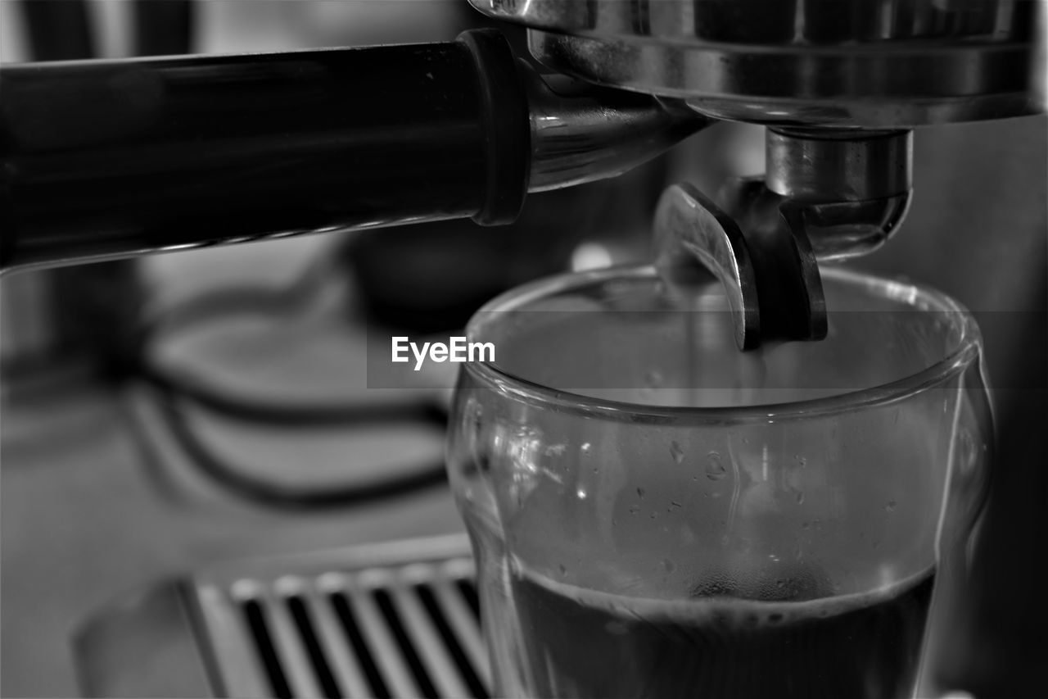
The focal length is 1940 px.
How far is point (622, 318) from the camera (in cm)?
31.5
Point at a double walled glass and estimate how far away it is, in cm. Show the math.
Position in the image: (717, 490)
Edge pixels: (457, 494), (985, 486)
Size in the image = sqrt((985 - 457)^2 + (494 - 486)^2) = 528 px
Physical size ≈ 7.7 cm
Distance = focal length * physical size / size in the image = 1940 * 7.7 / 528 = 28.3 cm
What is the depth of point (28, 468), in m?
0.451
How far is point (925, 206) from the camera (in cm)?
34.8
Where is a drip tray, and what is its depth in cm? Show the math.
Position in the image: (298, 628)
Edge pixels: (78, 650), (477, 612)
Size in the image = sqrt((477 - 78)^2 + (650 - 612)^2) = 401 px
Physical size ≈ 7.9 cm
Distance = focal length * physical size / size in the image = 1940 * 7.9 / 401 = 38.2 cm
